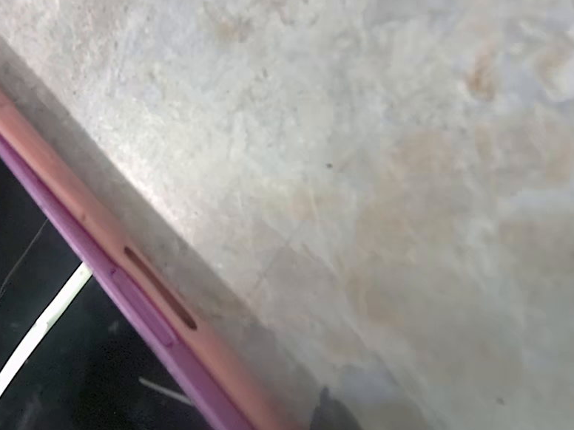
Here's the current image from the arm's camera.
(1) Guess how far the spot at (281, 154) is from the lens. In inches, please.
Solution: 3.8 inches
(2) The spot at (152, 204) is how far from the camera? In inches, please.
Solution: 4.1 inches
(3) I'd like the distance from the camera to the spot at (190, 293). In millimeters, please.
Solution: 108 millimeters
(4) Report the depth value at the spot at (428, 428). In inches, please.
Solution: 4.2 inches
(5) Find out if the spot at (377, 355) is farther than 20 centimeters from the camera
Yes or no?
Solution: no
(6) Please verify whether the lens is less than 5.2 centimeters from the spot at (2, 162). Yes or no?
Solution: no
